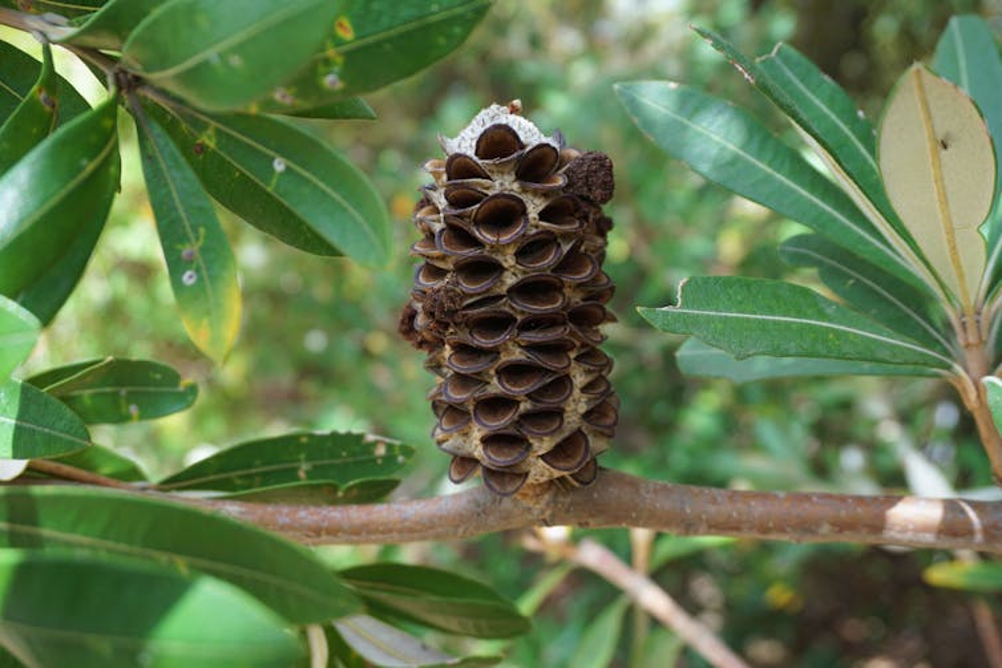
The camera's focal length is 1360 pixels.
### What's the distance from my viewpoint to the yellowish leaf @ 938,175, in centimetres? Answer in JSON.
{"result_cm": 42.0}

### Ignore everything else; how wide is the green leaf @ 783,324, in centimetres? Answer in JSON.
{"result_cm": 2.2}

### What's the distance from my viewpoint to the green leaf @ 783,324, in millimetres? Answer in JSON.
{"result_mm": 420}

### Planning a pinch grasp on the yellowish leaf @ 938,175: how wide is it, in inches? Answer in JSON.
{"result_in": 1.3}

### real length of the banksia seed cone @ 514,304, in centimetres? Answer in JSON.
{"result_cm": 12.1}

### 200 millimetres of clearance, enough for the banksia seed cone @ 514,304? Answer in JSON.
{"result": true}

